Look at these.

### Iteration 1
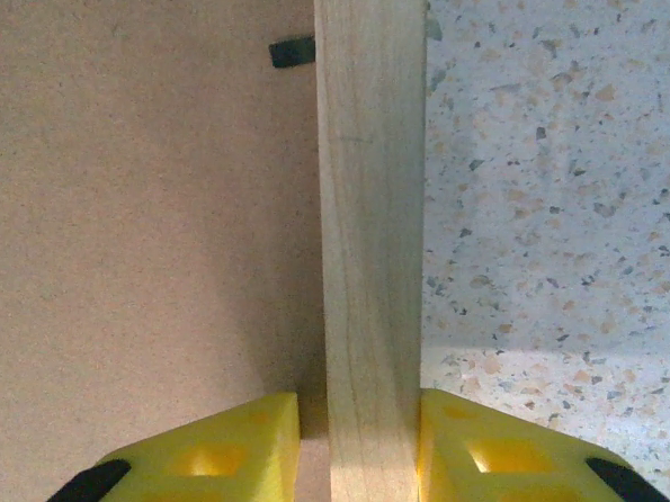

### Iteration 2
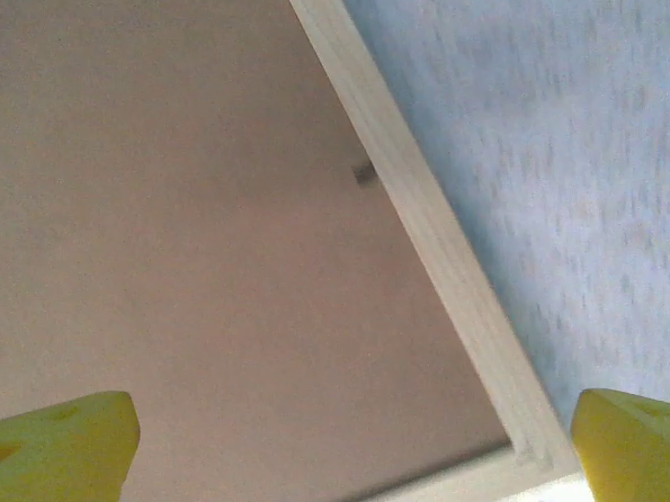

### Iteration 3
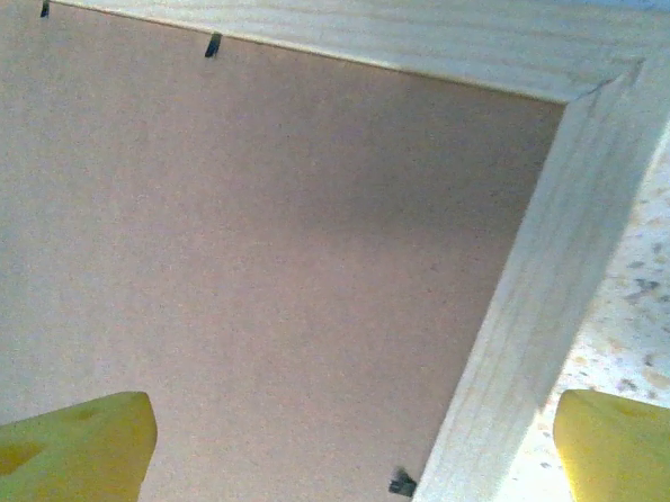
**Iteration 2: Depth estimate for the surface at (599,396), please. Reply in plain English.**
The surface at (599,396) sits about 3.3 inches away.

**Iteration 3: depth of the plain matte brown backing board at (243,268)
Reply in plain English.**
It's roughly 6.4 inches from the lens.

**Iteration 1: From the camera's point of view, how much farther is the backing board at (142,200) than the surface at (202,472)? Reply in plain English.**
The backing board at (142,200) sits 1.5 inches further back.

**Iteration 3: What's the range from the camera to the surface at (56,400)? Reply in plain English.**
It's roughly 9.8 inches from the lens.

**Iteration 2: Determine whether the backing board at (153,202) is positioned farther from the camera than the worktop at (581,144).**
Yep.

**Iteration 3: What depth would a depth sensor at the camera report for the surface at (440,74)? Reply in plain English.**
Around 4.7 inches.

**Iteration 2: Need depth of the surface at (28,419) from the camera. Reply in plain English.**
Roughly 3.1 inches.

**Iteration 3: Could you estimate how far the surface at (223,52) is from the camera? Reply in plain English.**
6.4 inches from the camera.

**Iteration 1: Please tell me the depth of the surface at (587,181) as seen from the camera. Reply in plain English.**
Depth: 3.7 inches.

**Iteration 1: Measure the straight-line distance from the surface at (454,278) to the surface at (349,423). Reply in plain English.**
Around 1.6 inches.

